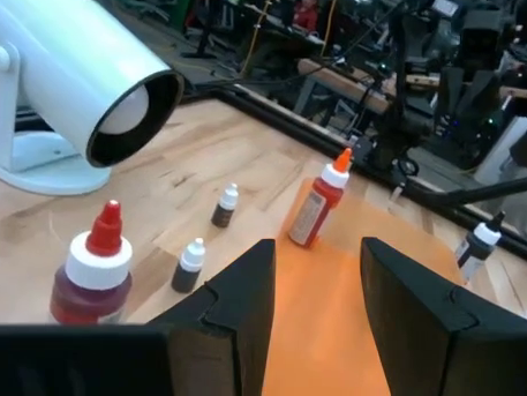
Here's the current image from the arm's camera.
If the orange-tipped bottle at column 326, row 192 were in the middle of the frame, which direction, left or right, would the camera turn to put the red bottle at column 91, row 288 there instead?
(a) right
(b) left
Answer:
(b)
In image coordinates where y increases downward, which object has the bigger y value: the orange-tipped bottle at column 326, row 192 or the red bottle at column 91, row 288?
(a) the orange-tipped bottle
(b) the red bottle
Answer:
(b)
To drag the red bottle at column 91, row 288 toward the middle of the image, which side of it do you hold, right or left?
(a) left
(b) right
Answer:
(b)
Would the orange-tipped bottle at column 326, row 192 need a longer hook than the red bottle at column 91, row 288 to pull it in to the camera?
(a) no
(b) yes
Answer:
(b)
